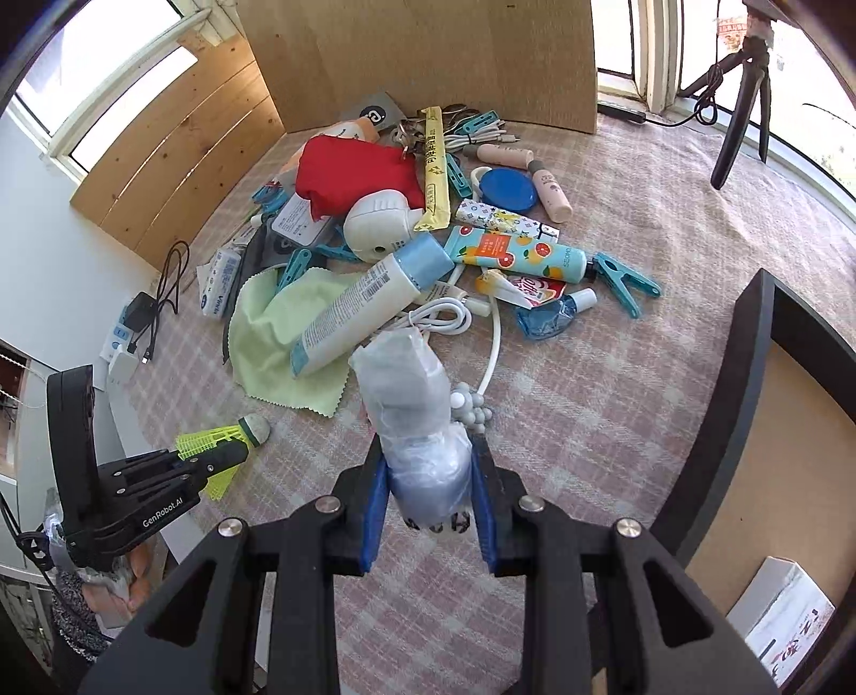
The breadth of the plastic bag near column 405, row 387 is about 2.4cm.
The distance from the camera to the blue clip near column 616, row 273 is 19.7cm.
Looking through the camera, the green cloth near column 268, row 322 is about 25.1cm away.
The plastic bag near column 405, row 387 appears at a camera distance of 9.5cm.
